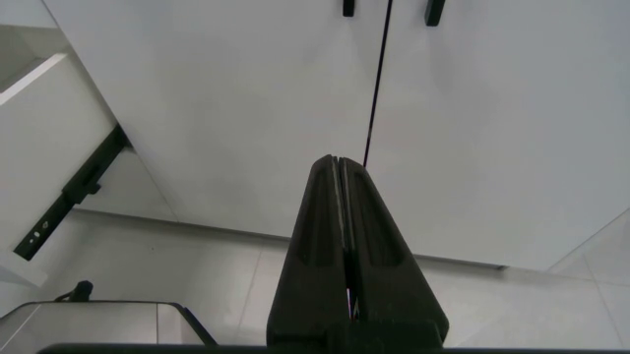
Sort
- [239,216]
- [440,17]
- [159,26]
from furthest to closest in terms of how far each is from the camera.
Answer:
[239,216] > [159,26] > [440,17]

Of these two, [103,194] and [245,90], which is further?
[103,194]

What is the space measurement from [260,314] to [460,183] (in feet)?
1.658

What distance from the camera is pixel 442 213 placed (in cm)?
56.9

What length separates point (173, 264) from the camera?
31.08 inches

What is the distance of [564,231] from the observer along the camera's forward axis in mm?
540

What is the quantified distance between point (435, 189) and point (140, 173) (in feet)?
1.795

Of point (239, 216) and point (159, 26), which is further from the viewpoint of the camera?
point (239, 216)

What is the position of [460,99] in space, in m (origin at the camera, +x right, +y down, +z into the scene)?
(0.179, -0.091, 0.391)

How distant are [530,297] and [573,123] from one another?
493mm

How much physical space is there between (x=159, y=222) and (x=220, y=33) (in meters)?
0.645

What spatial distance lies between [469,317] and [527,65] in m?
0.557

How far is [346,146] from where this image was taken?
49.5 centimetres

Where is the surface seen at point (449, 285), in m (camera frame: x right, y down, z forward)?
(0.309, 0.251, 0.725)

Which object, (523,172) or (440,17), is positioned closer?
(440,17)

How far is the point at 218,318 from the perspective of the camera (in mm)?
709

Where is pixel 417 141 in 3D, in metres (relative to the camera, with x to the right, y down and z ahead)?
(0.148, -0.048, 0.455)

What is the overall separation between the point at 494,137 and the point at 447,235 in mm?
257

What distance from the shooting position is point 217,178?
609mm

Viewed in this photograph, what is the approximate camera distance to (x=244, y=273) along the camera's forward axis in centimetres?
77.4

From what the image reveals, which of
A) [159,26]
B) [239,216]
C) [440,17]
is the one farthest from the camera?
[239,216]

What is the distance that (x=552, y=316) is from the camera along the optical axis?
2.240 ft

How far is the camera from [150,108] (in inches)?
19.16
